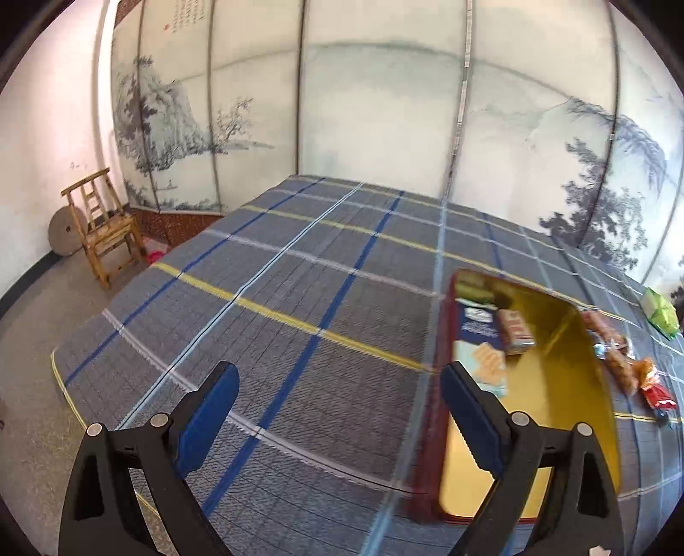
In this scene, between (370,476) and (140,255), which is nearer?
(370,476)

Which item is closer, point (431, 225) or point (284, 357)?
point (284, 357)

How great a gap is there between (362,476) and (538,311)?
26.7 centimetres

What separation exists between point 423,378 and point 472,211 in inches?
19.57

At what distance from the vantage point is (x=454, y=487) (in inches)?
5.35

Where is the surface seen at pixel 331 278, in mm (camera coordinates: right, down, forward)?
(-10, -15, 314)

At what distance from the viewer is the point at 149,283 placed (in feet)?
0.94

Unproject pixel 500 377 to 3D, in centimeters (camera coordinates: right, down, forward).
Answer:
(14.1, 7.6, 19.1)

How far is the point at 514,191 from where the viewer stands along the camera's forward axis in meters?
0.61

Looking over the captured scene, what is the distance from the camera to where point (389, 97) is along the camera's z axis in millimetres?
596

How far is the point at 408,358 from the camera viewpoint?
0.23 meters

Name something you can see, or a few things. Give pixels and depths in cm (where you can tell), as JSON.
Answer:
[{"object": "green packet", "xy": [661, 310]}, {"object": "plaid tablecloth", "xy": [299, 278], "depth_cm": 31.0}, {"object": "bamboo chair", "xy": [103, 222]}]

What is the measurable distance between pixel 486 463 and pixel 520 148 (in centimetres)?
80.3

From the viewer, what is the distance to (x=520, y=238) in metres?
0.47

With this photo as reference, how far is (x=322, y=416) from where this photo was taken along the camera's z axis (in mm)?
182

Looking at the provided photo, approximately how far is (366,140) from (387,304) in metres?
0.63

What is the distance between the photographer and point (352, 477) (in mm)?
147

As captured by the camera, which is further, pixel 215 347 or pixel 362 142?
pixel 362 142
